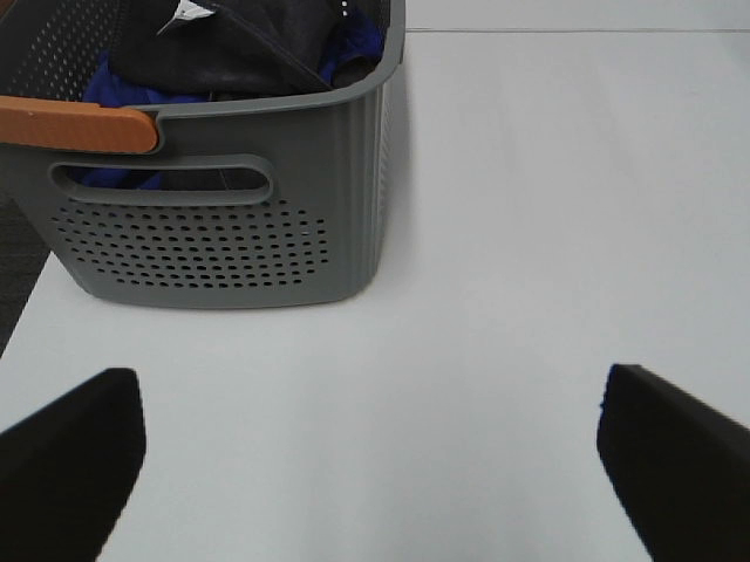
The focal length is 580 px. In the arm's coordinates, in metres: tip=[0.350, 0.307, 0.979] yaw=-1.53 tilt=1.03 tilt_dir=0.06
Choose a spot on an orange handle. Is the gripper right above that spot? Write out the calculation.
Orange handle: at (76, 123)
Going straight down, the gripper lands: below the image
Offset right in the image ≈ -0.143 m
Offset up in the image ≈ 0.175 m
Image right, in the arm's axes = (cos(yaw), sin(yaw)) = (cos(-1.53), sin(-1.53)) = (0.041, -0.999)
Image up, in the arm's axes = (-sin(yaw), cos(yaw)) = (0.999, 0.041)
Move = offset right × image right + offset up × image up = -0.143 × (0.041, -0.999) + 0.175 × (0.999, 0.041) = (0.169, 0.150) m
Goal = tip + move = (0.350, 0.307) + (0.169, 0.150) = (0.519, 0.457) m
Distance to move = √(0.169² + 0.150²) = 0.226 m
Lined up (within 0.02 m)? 0.226 ≥ 0.02, so no
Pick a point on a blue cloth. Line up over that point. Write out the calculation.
Blue cloth: at (111, 82)
Going straight down, the gripper lands: below the image
Offset right in the image ≈ -0.209 m
Offset up in the image ≈ 0.348 m
Image right, in the arm's axes = (cos(yaw), sin(yaw)) = (cos(-1.53), sin(-1.53)) = (0.041, -0.999)
Image up, in the arm's axes = (-sin(yaw), cos(yaw)) = (0.999, 0.041)
Move = offset right × image right + offset up × image up = -0.209 × (0.041, -0.999) + 0.348 × (0.999, 0.041) = (0.339, 0.223) m
Goal = tip + move = (0.350, 0.307) + (0.339, 0.223) = (0.689, 0.530) m
Distance to move = √(0.339² + 0.223²) = 0.406 m
Lined up before the move (within 0.02 m)? 0.406 ≥ 0.02, so no
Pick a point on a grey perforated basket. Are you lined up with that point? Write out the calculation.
Grey perforated basket: at (224, 246)
Going straight down, the gripper lands: below the image
Offset right in the image ≈ -0.096 m
Offset up in the image ≈ 0.183 m
Image right, in the arm's axes = (cos(yaw), sin(yaw)) = (cos(-1.53), sin(-1.53)) = (0.041, -0.999)
Image up, in the arm's axes = (-sin(yaw), cos(yaw)) = (0.999, 0.041)
Move = offset right × image right + offset up × image up = -0.096 × (0.041, -0.999) + 0.183 × (0.999, 0.041) = (0.179, 0.103) m
Goal = tip + move = (0.350, 0.307) + (0.179, 0.103) = (0.529, 0.410) m
Distance to move = √(0.179² + 0.103²) = 0.207 m
Lined up (within 0.02 m)? 0.207 ≥ 0.02, so no
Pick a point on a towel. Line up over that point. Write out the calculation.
Towel: at (240, 48)
Going straight down, the gripper lands: below the image
Offset right in the image ≈ -0.098 m
Offset up in the image ≈ 0.338 m
Image right, in the arm's axes = (cos(yaw), sin(yaw)) = (cos(-1.53), sin(-1.53)) = (0.041, -0.999)
Image up, in the arm's axes = (-sin(yaw), cos(yaw)) = (0.999, 0.041)
Move = offset right × image right + offset up × image up = -0.098 × (0.041, -0.999) + 0.338 × (0.999, 0.041) = (0.334, 0.112) m
Goal = tip + move = (0.350, 0.307) + (0.334, 0.112) = (0.684, 0.419) m
Distance to move = √(0.334² + 0.112²) = 0.352 m
Lined up before the move (within 0.02 m)? 0.352 ≥ 0.02, so no
